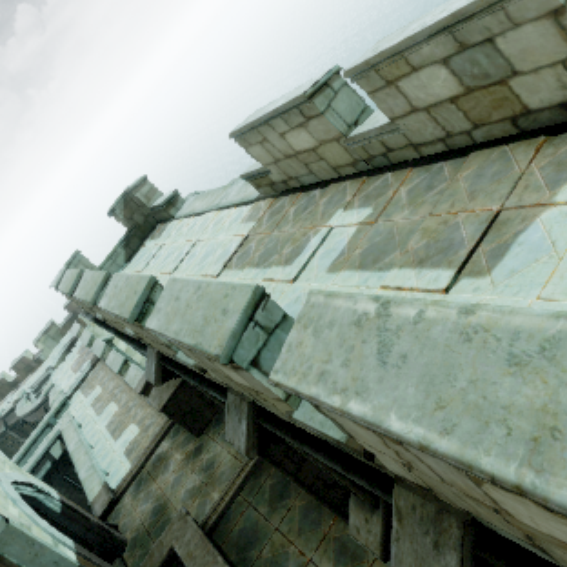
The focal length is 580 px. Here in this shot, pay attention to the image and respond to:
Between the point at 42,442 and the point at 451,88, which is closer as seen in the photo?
the point at 451,88

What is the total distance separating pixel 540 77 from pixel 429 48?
0.96 m

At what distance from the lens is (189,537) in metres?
12.7

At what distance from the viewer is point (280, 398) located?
453cm

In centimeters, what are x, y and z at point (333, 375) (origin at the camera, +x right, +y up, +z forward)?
(23, -47, 306)

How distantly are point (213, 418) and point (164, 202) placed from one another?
6404 millimetres

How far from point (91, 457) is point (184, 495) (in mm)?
7239

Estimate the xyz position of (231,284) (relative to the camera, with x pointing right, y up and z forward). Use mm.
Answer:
(-450, -5, 4743)

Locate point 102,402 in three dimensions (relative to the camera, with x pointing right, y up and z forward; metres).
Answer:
(-8.46, -5.52, 25.96)

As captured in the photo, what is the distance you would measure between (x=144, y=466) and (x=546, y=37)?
16.5 meters

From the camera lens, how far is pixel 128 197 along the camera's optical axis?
1639cm

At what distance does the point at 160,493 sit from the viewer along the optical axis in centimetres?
1614

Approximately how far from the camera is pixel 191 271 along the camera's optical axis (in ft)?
36.2

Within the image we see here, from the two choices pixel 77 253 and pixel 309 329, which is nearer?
pixel 309 329

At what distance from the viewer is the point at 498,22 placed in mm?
4955

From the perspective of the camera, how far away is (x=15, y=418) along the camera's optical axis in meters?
39.0

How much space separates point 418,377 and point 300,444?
2.73 m

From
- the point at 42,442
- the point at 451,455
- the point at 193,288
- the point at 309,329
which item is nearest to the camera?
the point at 451,455

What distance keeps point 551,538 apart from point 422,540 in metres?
1.24

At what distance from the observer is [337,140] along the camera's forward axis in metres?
7.75

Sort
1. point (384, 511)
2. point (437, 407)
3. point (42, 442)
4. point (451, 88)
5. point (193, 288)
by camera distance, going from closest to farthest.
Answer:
point (437, 407)
point (193, 288)
point (451, 88)
point (384, 511)
point (42, 442)

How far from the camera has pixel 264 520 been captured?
12469 mm

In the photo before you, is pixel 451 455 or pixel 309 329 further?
pixel 309 329
